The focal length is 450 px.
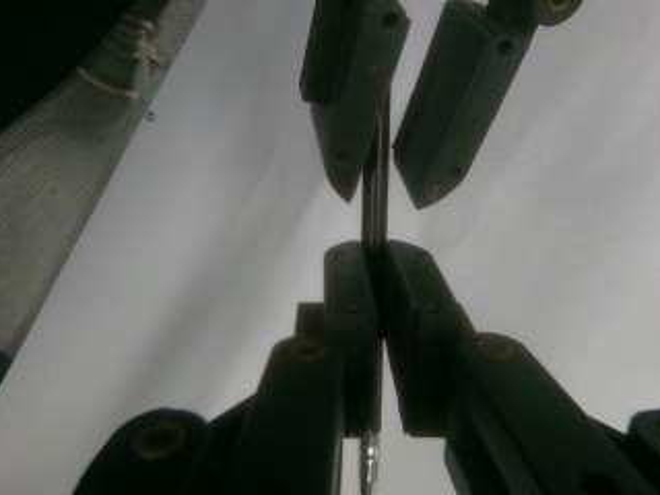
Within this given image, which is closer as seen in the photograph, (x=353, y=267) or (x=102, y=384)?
(x=353, y=267)

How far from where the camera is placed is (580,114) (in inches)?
6.43

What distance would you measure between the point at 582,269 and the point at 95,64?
22.5 cm

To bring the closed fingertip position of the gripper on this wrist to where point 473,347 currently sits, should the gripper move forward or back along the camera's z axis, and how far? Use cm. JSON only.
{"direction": "back", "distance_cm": 4.4}

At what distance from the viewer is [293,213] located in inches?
6.28

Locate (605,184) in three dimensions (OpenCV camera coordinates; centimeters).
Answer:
(10.5, -2.4, 17.0)

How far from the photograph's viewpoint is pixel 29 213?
8.05 inches

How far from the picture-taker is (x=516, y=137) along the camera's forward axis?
0.163 meters

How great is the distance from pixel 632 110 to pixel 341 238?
0.388 feet

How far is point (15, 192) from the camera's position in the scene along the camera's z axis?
0.653ft

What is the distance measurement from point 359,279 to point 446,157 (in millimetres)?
36

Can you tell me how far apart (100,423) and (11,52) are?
0.148 meters

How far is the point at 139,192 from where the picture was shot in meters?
0.153

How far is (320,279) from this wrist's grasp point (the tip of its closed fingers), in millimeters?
54

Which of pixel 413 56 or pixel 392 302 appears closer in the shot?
pixel 392 302

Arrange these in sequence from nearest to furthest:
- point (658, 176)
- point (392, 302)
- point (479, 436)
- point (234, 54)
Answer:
point (479, 436)
point (392, 302)
point (234, 54)
point (658, 176)

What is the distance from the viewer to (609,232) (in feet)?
0.569

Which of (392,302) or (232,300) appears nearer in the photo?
(392,302)

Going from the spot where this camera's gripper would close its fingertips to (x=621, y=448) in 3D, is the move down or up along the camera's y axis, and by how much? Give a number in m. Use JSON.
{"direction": "down", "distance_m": 0.019}

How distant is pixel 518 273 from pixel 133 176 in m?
0.145

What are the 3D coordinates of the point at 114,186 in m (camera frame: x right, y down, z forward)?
(-0.073, -0.021, 0.152)

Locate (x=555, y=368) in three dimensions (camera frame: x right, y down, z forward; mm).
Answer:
(92, 49, 182)

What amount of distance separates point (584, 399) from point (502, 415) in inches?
6.44

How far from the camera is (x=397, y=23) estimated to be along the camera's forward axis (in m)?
0.078

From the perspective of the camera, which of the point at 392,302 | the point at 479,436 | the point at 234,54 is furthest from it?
the point at 234,54

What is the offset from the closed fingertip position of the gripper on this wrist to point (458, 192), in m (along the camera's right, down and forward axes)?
(0.038, -0.027, 0.052)

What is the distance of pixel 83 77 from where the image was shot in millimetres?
201
